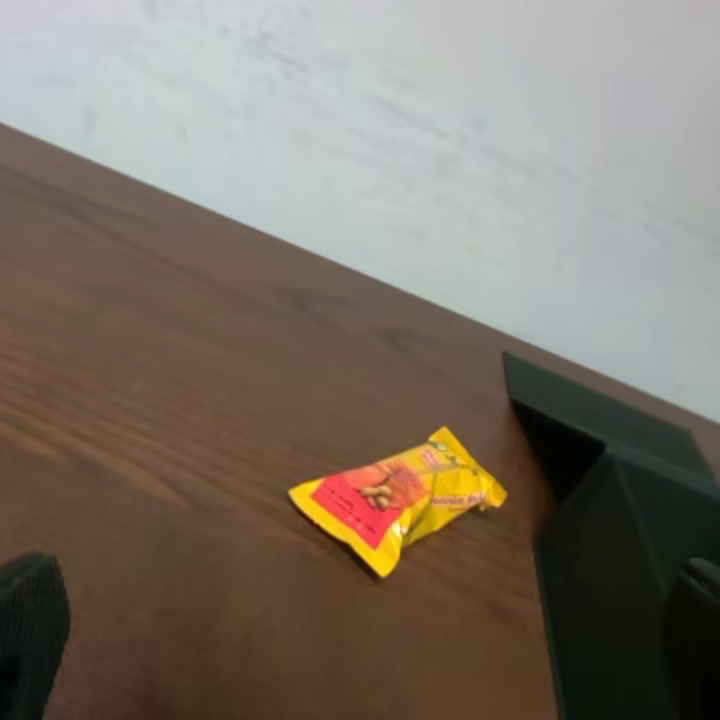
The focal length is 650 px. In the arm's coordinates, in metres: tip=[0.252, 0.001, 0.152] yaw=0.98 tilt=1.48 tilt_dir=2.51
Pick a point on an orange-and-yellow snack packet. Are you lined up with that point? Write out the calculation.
Orange-and-yellow snack packet: at (397, 493)
Going straight down, the gripper lands: below the picture
Offset right in the picture ≈ 0.076 m
Offset up in the picture ≈ 0.185 m
Picture right, in the arm's axes = (cos(yaw), sin(yaw)) = (cos(0.98), sin(0.98)) = (0.557, 0.830)
Picture up, in the arm's axes = (-sin(yaw), cos(yaw)) = (-0.830, 0.557)
Move = offset right · picture right + offset up · picture up = 0.076 · (0.557, 0.830) + 0.185 · (-0.830, 0.557) = (-0.111, 0.166) m
Target = tip + move = (0.252, 0.001) + (-0.111, 0.166) = (0.141, 0.167) m
Distance to move = √((-0.111)² + 0.166²) = 0.200 m
Lined up (within 0.02 m)? 0.200 ≥ 0.02, so no
